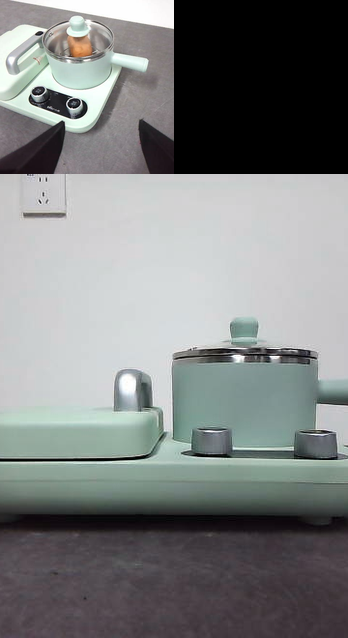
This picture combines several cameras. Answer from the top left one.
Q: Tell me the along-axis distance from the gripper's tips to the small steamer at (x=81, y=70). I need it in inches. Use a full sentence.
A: Measured along the approach axis, the fingertips are short of the small steamer at (x=81, y=70) by 8.8 inches.
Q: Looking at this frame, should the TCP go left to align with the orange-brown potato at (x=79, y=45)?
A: yes
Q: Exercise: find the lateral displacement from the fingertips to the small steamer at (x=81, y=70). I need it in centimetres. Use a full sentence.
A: Centering the tool tip on the small steamer at (x=81, y=70) calls for a sideways translation of 4.3 centimetres left.
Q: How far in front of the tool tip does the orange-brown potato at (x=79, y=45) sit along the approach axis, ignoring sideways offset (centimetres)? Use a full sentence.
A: Counting only the direction the gripper points, the orange-brown potato at (x=79, y=45) is ahead of the jaw tips by 26.6 centimetres.
